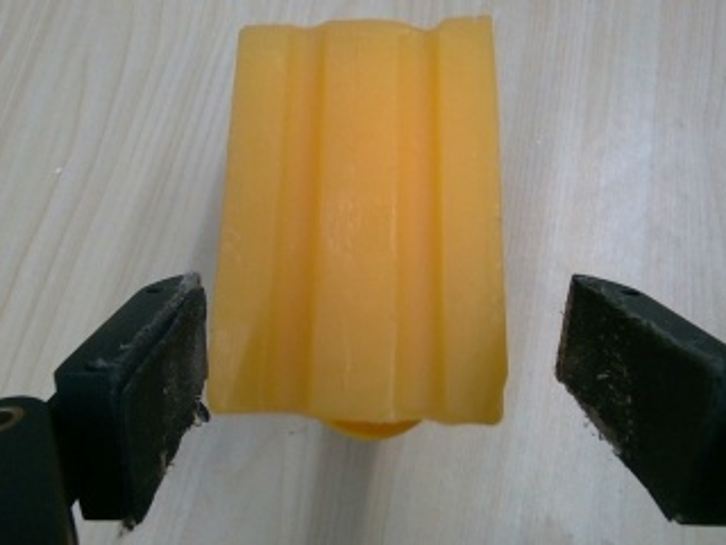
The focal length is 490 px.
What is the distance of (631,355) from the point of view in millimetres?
80

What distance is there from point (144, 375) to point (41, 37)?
26.4 cm

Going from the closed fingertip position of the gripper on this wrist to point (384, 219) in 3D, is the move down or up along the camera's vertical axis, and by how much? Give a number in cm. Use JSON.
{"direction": "up", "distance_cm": 2.1}

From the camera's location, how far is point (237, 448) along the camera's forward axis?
194mm

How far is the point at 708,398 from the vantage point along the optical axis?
0.217ft

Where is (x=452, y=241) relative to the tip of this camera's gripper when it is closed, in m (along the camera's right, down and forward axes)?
(0.017, -0.015, 0.005)

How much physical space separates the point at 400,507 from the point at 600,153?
0.17m

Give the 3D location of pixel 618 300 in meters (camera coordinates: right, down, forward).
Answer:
(0.043, 0.005, 0.085)

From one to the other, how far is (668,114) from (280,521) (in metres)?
0.23

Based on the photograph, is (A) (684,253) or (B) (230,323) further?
(A) (684,253)

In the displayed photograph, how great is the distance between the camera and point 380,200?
12.2cm

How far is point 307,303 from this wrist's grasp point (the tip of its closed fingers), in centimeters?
1.8

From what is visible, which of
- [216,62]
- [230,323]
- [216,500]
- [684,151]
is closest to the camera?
[230,323]

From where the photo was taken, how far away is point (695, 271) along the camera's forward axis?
202 millimetres

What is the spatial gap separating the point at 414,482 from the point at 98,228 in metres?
0.18

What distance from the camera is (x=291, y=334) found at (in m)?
0.12

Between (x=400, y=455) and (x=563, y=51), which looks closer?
(x=400, y=455)

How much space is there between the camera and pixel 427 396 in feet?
0.37

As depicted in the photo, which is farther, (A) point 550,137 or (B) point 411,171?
(A) point 550,137

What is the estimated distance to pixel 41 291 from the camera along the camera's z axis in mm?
215

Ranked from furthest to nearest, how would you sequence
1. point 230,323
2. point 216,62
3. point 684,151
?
point 216,62
point 684,151
point 230,323

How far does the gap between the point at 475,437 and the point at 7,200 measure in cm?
23.7

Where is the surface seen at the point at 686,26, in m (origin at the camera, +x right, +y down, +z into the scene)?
(0.146, -0.111, 0.227)

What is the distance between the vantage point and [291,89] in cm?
13.2

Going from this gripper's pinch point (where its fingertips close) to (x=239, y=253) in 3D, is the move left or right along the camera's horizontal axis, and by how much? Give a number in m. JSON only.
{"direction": "left", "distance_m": 0.035}

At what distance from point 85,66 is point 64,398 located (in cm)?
23.9

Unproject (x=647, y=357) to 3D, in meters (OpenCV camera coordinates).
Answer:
(0.043, 0.013, 0.077)
